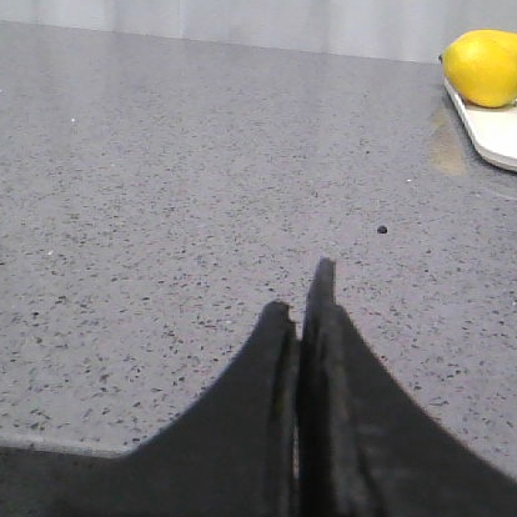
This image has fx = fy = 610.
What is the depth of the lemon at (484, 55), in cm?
57.2
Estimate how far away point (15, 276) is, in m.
0.27
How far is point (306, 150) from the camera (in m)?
0.44
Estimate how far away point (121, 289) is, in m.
0.27
